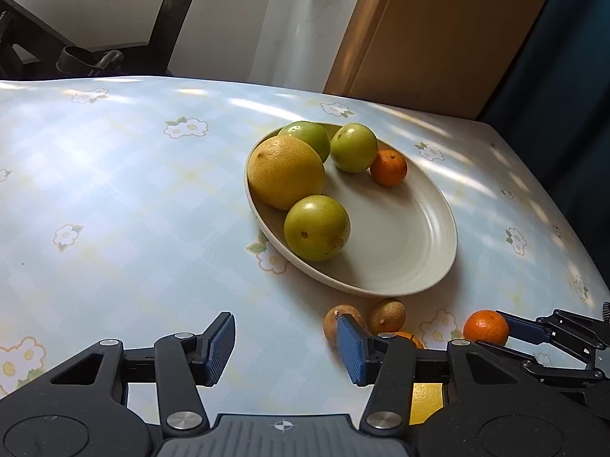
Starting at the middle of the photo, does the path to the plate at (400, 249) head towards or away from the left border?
away from
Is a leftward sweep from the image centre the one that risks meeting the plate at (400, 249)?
no
